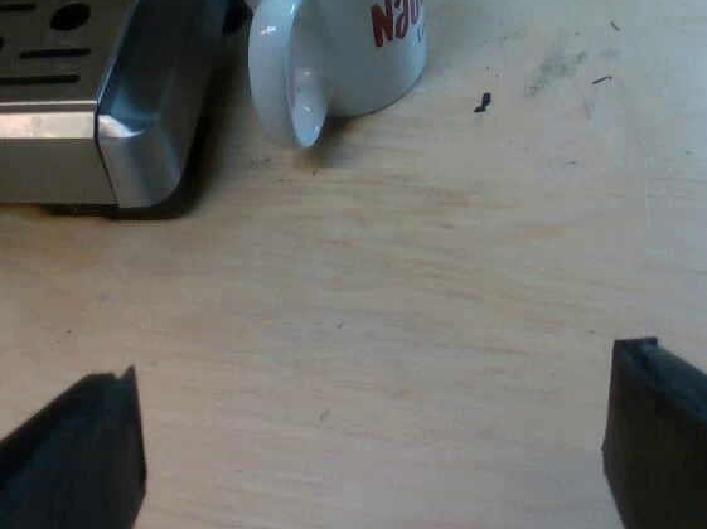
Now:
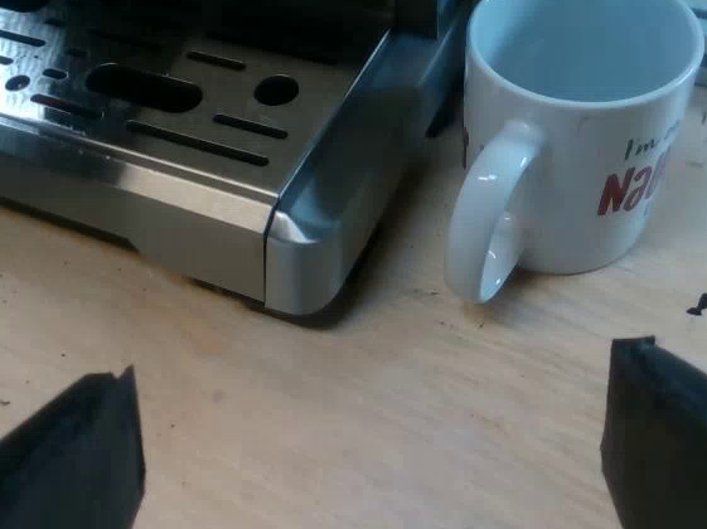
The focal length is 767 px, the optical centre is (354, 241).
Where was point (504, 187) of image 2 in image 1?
[282, 35]
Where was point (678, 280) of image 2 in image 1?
[463, 89]
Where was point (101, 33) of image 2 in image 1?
out of view
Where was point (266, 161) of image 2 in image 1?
[77, 77]
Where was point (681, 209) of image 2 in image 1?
[454, 33]
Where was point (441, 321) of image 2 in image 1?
[280, 179]
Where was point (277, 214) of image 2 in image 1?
[101, 118]
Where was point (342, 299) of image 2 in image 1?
[190, 187]
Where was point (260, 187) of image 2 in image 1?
[78, 99]
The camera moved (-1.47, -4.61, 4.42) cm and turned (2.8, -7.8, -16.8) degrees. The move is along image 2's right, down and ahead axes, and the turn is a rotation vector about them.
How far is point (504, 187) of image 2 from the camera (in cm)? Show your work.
Same point in image 1: (282, 35)
Lens distortion: small
Corrected for the turn = (282, 35) rotated by (-2.8, 7.8, 16.8) degrees = (442, 77)
Disparity in y = 77 - 187 = -110 px
Pixels from centre = 77 - 241 = -164 px
Depth = (focal length * move down - pixels from centre * move ahead) / disparity = (767 * (-4.61) - (-164) * 4.42) / (-110) = (-3535.87 - (-724.88)) / (-110) = -2810.99 / (-110) = 25.6 cm
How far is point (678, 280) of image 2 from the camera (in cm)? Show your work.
Same point in image 1: (463, 89)
Lens distortion: small
Corrected for the turn = (463, 89) rotated by (-2.8, 7.8, 16.8) degrees = (605, 177)
Disparity in y = 177 - 280 = -103 px
Pixels from centre = 177 - 241 = -64 px
Depth = (focal length * move down - pixels from centre * move ahead) / disparity = (767 * (-4.61) - (-64) * 4.42) / (-103) = (-3535.87 - (-282.88)) / (-103) = -3252.99 / (-103) = 31.6 cm
